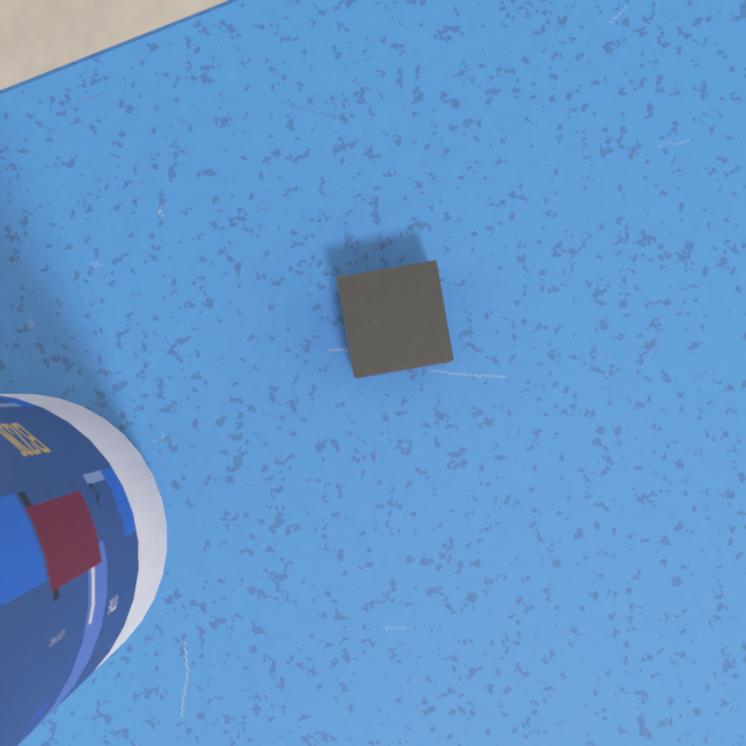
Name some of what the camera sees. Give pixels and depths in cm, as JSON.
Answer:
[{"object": "cube", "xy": [395, 319], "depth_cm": 31.1}]

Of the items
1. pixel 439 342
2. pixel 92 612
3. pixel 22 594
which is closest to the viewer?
pixel 22 594

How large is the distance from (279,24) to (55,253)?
0.10 m

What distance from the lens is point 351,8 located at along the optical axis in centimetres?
34.1

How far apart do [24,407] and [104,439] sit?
33mm

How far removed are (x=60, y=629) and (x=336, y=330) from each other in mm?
141

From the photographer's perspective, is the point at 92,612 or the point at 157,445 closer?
the point at 92,612

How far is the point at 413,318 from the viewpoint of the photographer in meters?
0.31

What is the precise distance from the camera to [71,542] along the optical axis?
239 mm

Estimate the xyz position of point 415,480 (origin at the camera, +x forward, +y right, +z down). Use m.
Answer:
(0.338, 0.013, 0.032)

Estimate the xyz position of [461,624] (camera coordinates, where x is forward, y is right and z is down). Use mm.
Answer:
(337, 27, 76)

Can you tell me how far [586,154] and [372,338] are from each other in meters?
0.09

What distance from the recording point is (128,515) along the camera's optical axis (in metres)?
0.29

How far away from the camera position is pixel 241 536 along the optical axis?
338 millimetres

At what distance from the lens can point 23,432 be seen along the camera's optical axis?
25.6 centimetres

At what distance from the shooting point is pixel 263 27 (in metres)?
0.34

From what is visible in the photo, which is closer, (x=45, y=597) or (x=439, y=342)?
(x=45, y=597)

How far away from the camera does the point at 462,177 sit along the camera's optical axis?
340mm
